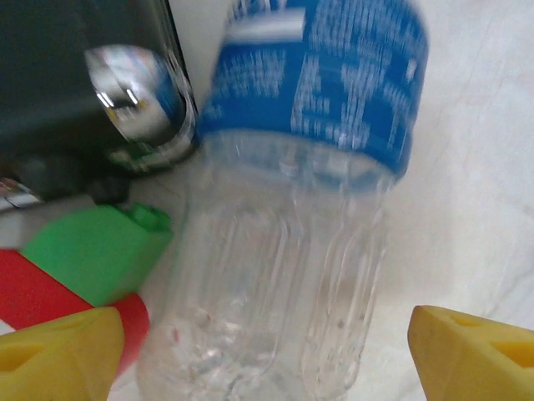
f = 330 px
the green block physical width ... 0.035 metres
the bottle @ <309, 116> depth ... 0.073 metres
